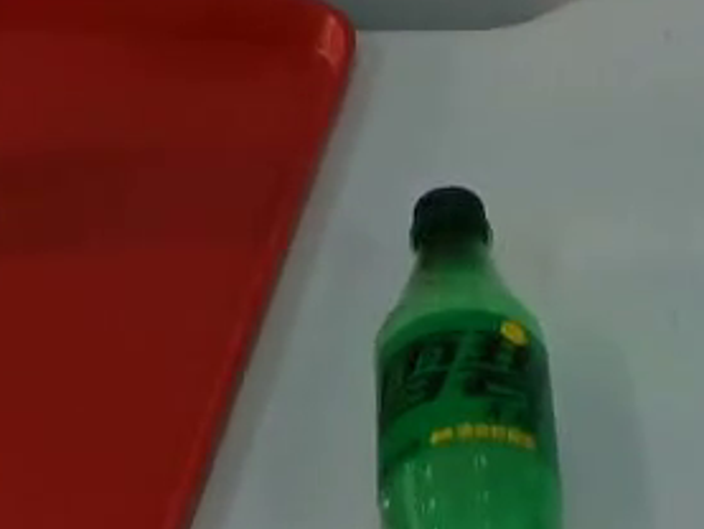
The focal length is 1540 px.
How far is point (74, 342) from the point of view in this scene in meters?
0.619

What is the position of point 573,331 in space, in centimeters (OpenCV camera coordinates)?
(8.5, 2.6, 59.5)

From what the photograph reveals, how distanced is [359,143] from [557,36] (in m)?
0.114

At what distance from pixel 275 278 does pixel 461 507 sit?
0.610ft

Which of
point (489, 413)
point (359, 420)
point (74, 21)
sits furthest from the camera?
point (74, 21)

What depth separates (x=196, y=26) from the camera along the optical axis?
2.477ft

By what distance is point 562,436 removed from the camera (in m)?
0.557

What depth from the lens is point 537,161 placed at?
67.1 cm

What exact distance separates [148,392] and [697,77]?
28.8 cm

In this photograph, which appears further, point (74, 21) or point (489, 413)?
point (74, 21)

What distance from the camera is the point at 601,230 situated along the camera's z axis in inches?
24.98

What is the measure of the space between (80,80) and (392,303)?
21.3 centimetres

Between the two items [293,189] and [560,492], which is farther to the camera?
[293,189]

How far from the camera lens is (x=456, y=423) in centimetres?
49.2

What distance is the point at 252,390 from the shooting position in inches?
23.35

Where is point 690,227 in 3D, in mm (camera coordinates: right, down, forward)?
(138, -16, 629)

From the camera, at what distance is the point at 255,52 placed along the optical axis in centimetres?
74.4

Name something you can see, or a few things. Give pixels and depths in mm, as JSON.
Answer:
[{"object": "tray", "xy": [8, 448], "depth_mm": 582}]
